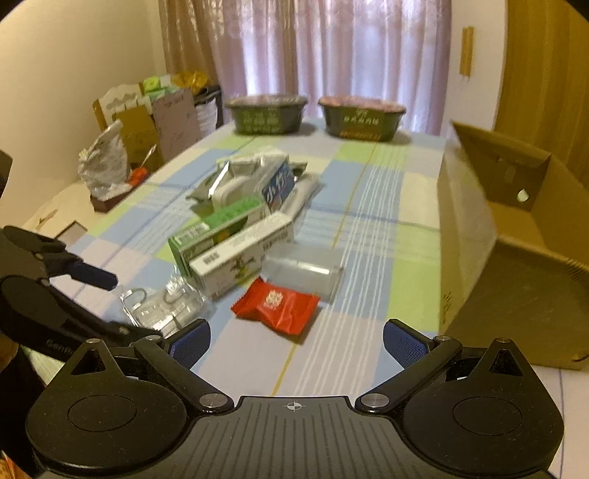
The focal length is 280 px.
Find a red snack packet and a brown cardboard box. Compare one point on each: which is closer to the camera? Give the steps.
Red snack packet: at (285, 310), depth ≈ 25.2 cm
Brown cardboard box: at (516, 258), depth ≈ 13.9 cm
Comparison: 13.9 < 25.2
Closer to the camera: brown cardboard box
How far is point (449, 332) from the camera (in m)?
0.209
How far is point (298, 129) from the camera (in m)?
0.660
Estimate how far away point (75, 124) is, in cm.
115.2
